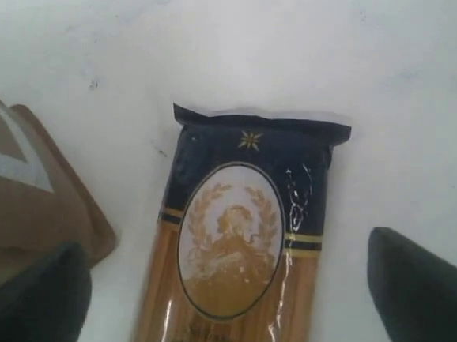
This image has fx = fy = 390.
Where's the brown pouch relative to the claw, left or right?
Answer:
left
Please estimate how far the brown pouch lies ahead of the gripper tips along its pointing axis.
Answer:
52mm
